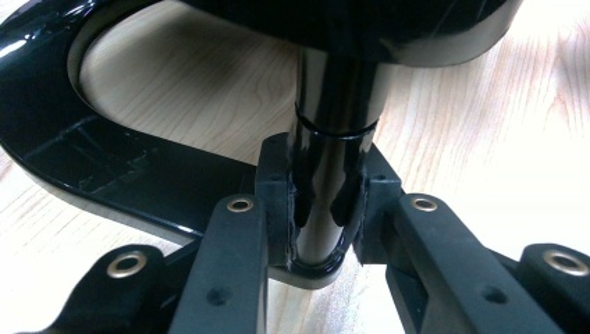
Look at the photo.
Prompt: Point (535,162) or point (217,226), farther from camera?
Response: point (535,162)

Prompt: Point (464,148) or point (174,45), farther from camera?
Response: point (174,45)

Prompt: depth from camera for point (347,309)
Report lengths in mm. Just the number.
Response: 107

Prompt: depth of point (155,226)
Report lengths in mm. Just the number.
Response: 100

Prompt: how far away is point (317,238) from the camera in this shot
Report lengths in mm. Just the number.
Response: 89

